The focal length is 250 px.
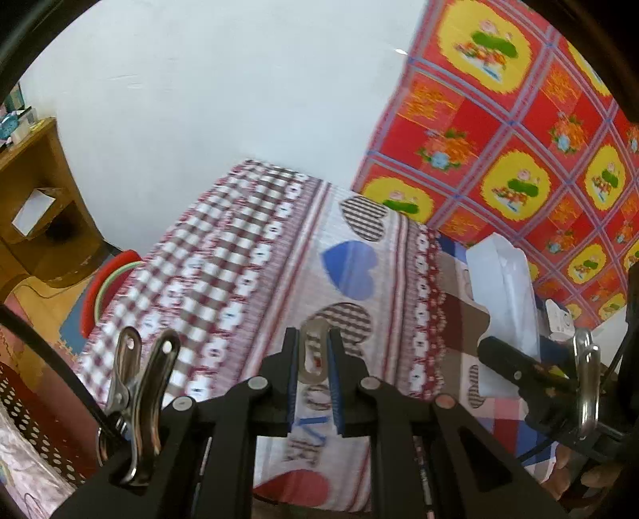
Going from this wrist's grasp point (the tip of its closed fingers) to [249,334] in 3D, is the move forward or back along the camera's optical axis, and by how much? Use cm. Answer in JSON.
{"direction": "forward", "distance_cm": 9.1}

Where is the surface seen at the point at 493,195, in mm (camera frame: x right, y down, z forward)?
(275, -117, 283)

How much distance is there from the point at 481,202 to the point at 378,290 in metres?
0.225

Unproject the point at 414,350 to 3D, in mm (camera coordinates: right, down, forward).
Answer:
(117, 88, 251)

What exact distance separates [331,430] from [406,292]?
7.36 inches

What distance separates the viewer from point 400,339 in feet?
0.835

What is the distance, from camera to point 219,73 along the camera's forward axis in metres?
0.255

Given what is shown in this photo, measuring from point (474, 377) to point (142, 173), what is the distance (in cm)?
76.6

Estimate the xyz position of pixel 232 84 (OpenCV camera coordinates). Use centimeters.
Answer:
(-11.4, -27.5, 26.9)

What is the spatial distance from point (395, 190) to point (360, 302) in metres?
0.192

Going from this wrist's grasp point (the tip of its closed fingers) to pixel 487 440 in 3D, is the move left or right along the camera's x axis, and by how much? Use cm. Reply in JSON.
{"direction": "right", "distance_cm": 5.2}

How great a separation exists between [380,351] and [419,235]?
0.200 m

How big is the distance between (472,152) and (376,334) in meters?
0.270

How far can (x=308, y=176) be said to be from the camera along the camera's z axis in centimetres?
36.6

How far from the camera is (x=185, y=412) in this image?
2.38 inches

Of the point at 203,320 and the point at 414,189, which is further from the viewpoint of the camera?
the point at 414,189

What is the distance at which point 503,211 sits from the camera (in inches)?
11.60

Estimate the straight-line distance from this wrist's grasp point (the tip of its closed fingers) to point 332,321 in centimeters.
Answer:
12.2

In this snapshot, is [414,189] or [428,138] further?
[414,189]

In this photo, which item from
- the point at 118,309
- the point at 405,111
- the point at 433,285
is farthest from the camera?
the point at 433,285

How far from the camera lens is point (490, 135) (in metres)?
0.216

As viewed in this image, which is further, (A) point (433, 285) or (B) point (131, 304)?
(A) point (433, 285)

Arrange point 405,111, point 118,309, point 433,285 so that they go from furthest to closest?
1. point 433,285
2. point 405,111
3. point 118,309

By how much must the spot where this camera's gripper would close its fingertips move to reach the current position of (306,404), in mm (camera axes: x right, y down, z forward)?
(-4, 83, 68)

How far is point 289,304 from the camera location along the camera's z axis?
24.9cm

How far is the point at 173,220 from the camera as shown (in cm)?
58.9

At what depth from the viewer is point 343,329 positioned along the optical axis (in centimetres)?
24.8
